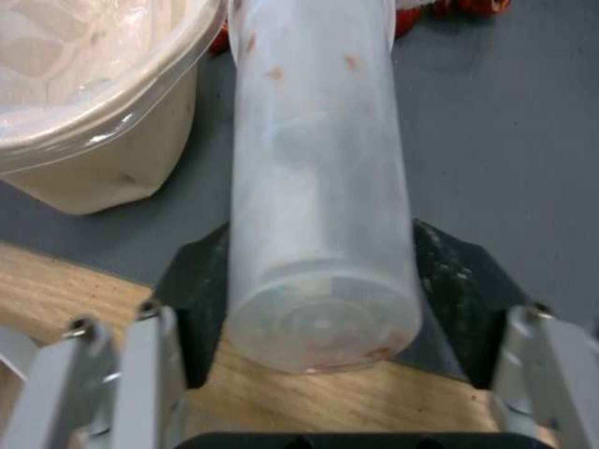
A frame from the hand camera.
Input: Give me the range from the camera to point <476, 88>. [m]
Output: 0.211
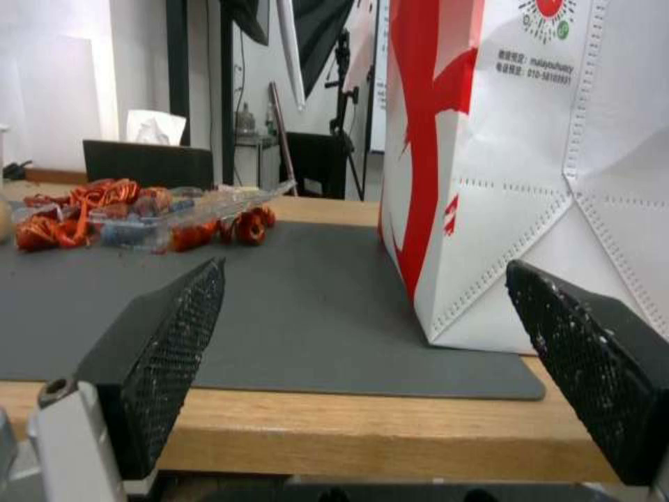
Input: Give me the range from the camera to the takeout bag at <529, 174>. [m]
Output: 0.242
